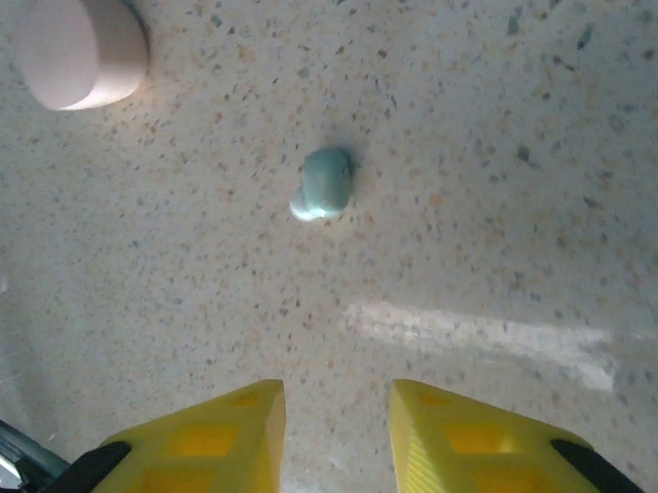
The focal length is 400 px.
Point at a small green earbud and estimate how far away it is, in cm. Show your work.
Pixel: (324, 185)
Endpoints: (302, 176), (351, 194)
Span in pixels = √((351 - 302)² + (194 - 176)²) = 52 px
Physical span ≈ 1.7 cm
Distance = focal length × physical span / span in pixels = 400 × 1.7 / 52 = 13.1 cm
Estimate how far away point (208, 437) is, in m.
0.071
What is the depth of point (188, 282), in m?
0.201
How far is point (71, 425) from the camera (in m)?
0.372
